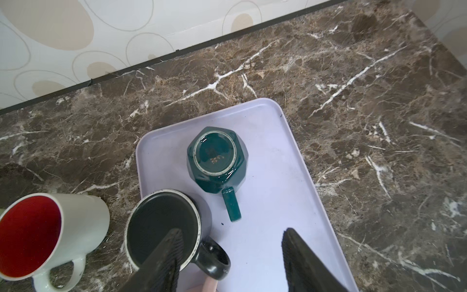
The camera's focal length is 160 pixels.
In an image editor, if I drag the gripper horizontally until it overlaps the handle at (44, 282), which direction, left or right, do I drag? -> left
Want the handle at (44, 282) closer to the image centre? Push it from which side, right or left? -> left
